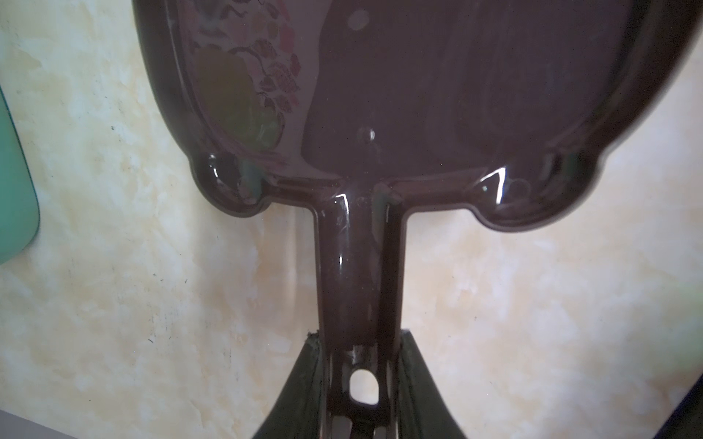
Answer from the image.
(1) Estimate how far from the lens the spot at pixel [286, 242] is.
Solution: Roughly 136 mm from the viewpoint.
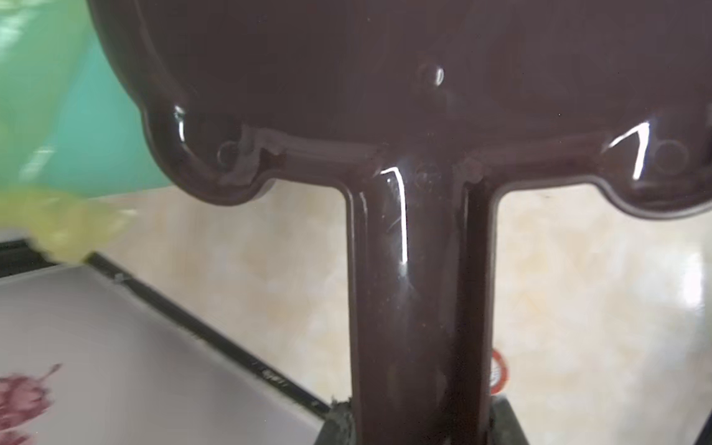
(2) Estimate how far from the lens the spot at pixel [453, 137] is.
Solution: Roughly 81 mm from the viewpoint.
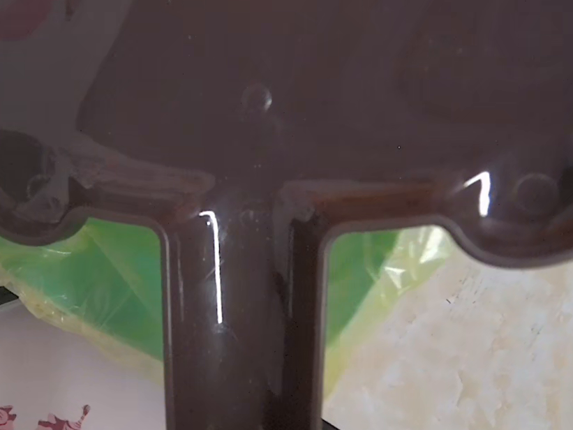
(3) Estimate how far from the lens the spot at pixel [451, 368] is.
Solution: Roughly 384 mm from the viewpoint.
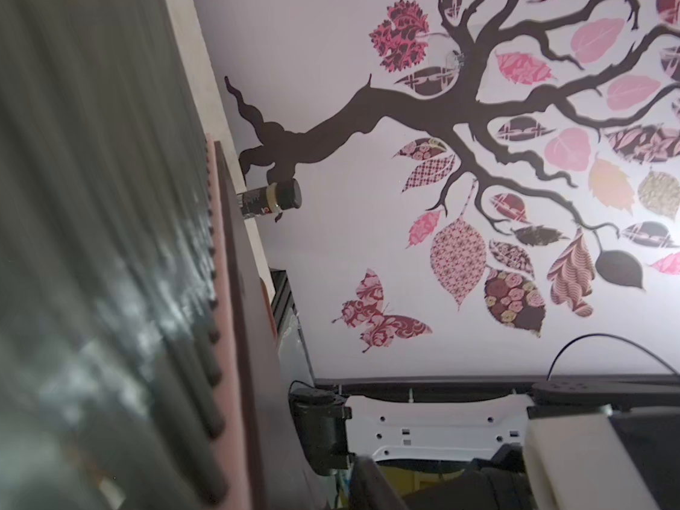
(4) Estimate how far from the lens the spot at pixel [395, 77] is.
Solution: Roughly 642 mm from the viewpoint.
